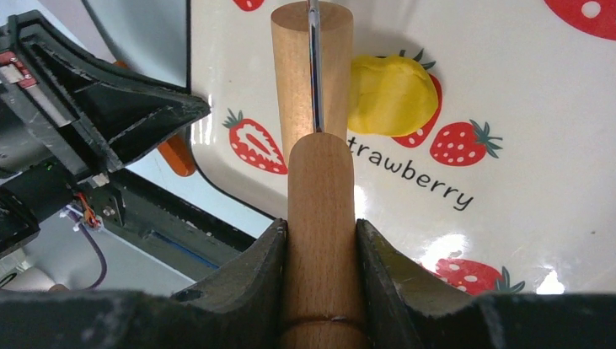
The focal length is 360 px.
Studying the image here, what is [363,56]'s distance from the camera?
227mm

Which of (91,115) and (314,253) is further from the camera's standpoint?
(91,115)

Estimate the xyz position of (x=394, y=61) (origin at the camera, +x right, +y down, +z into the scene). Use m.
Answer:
(0.052, -0.067, 0.215)

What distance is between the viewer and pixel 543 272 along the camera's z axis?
0.833 feet

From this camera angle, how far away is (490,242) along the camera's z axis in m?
0.26

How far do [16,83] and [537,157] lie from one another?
1.006 ft

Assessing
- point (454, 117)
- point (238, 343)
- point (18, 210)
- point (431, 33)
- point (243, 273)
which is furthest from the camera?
point (18, 210)

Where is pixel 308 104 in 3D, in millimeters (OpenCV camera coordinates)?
(0, -35, 187)

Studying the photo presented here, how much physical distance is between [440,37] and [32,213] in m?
0.49

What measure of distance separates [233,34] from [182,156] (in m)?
0.13

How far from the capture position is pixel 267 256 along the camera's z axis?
0.10m

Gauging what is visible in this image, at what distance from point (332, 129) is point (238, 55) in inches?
4.58

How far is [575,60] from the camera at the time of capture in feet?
0.59

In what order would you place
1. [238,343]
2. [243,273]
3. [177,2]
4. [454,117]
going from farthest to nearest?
[177,2] > [454,117] > [243,273] > [238,343]

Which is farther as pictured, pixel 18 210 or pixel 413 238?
pixel 18 210

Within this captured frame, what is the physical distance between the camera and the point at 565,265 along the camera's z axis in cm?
24.3

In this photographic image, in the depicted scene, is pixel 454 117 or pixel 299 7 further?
pixel 454 117

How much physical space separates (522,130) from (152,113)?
25.1 cm

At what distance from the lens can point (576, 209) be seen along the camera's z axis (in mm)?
219

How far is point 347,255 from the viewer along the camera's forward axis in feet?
0.39

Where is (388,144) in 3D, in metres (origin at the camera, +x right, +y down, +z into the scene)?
(0.058, -0.021, 0.256)

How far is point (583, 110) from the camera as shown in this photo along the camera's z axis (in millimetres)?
189

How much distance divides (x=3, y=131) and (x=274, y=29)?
0.602ft
